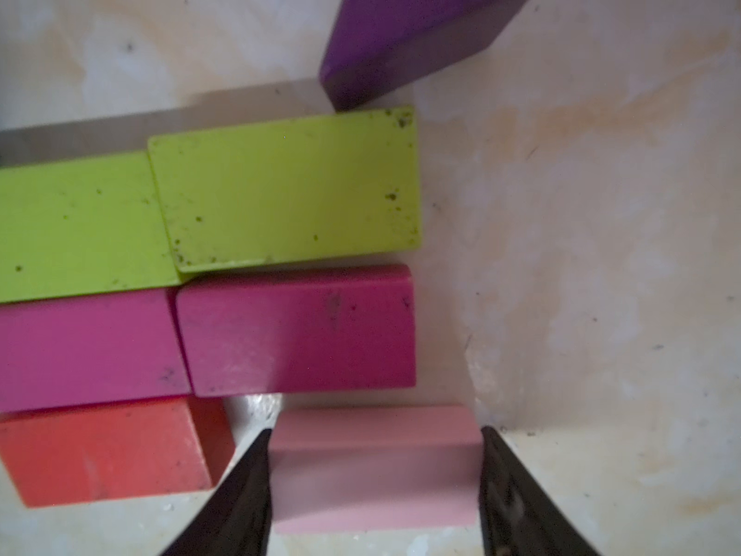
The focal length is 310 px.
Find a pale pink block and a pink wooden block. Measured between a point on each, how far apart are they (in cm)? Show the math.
Pale pink block: at (373, 468), depth ≈ 8.4 cm
Pink wooden block: at (309, 331), depth ≈ 8.0 cm
Difference in the image plane ≈ 3.9 cm
Depth difference = 8.4 - 8.0 = 0.4 cm
Total distance = √(difference in the image plane² + depth difference²) = √(3.9² + 0.4²) = 3.9 cm
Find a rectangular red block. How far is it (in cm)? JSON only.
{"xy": [154, 446], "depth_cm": 8.9}
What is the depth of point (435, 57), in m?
0.067
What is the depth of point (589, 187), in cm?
8.4
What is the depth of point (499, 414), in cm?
10.1
